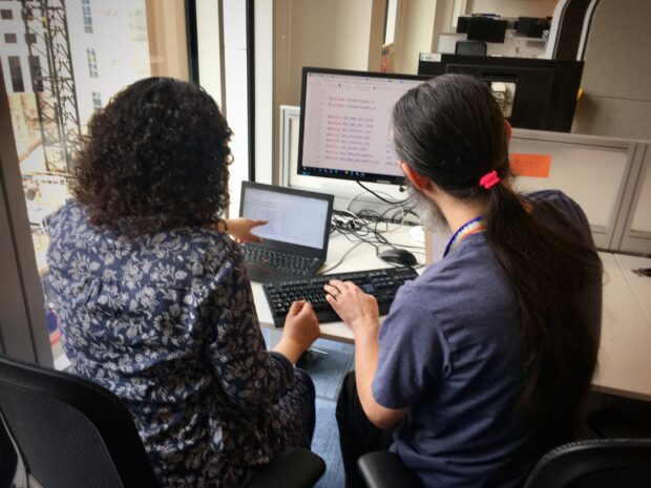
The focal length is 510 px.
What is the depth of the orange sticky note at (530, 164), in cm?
164.7
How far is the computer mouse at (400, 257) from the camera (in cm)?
154.6
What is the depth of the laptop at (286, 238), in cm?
150.8
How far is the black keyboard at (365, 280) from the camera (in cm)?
129.7
